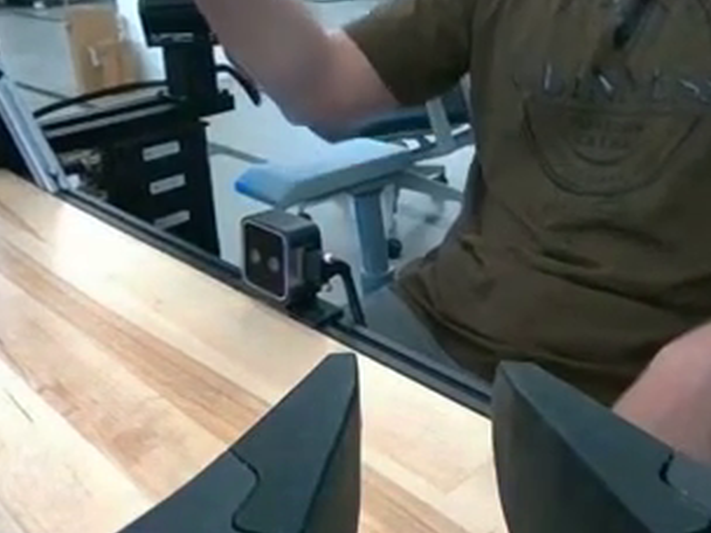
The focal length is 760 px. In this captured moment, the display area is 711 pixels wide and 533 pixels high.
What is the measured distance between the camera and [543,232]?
56.4 cm

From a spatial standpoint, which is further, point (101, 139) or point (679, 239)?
point (101, 139)

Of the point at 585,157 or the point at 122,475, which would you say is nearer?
the point at 122,475

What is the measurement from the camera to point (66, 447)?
1.146ft

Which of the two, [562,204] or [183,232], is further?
[183,232]

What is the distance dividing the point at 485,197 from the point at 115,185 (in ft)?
1.29

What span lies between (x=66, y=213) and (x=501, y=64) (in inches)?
14.13

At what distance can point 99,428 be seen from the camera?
36.0cm

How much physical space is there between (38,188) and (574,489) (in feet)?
2.14

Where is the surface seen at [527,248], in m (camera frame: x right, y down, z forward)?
(0.130, -0.014, 0.574)

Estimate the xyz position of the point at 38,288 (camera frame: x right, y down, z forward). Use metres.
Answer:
(-0.205, 0.014, 0.489)

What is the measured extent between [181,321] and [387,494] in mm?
183

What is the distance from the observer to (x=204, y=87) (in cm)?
82.6

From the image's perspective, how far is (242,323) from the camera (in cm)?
43.9

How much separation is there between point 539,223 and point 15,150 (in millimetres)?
475

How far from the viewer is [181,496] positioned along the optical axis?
67mm

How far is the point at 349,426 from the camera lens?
85mm

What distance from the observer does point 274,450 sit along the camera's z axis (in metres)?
0.07

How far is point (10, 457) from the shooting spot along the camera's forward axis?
34.4 centimetres

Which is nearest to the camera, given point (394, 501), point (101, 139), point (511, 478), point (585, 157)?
point (511, 478)

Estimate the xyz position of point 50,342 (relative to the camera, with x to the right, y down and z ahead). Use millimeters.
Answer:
(-174, 43, 430)

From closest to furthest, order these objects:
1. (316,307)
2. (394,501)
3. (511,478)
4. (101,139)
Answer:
1. (511,478)
2. (394,501)
3. (316,307)
4. (101,139)
